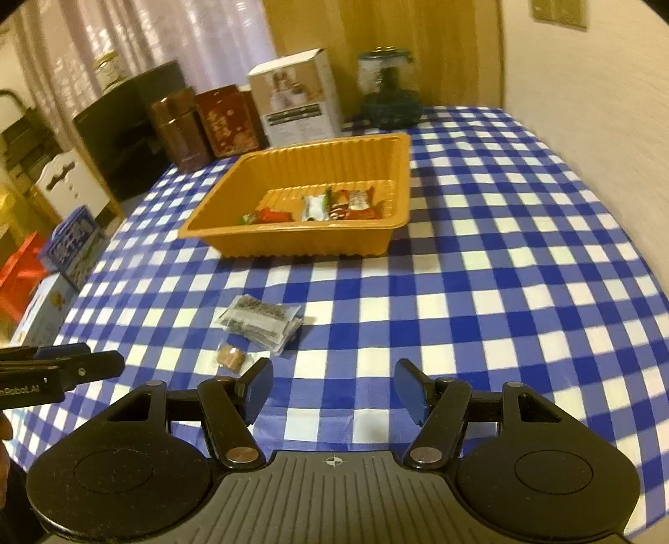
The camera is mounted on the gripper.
From the camera, how far is the surface at (95, 298)? Reply in plain English. Answer: 16.0 inches, roughly.
From the camera, how far is the surface at (502, 167)? Reply in plain English. Answer: 16.2 inches, roughly.
From the camera, how far is the surface at (324, 343)? Reply in plain English. Answer: 11.1 inches, roughly.
From the camera, how far is the surface at (445, 138)? Reply in plain English. Answer: 19.7 inches, roughly.
From the camera, how far is the surface at (437, 419)? Reply in plain English. Answer: 2.7 inches, roughly.
From the camera, how far is the surface at (123, 410)? Reply in plain English. Answer: 2.6 inches, roughly.
